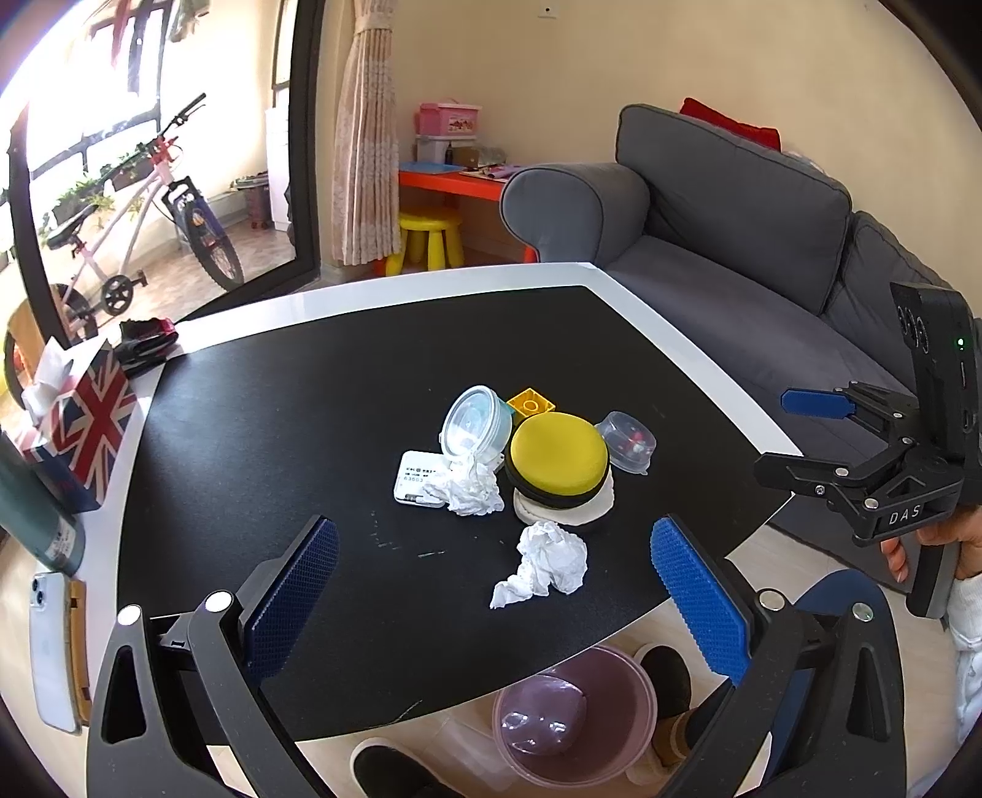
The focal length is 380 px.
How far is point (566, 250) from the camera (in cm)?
69.5
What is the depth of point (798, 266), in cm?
79.3
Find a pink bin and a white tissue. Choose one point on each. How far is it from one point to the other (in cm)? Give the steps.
Pink bin: pixel (437, 117), depth: about 115.2 cm
White tissue: pixel (468, 486), depth: about 24.8 cm
Difference across the image: about 126.5 cm
Depth difference = 115.2 - 24.8 = 90.4 cm
Straight-line distance = sqrt(difference across the image^2 + depth difference^2) = sqrt(126.5^2 + 90.4^2) = 155.5 cm
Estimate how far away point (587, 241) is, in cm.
66.0
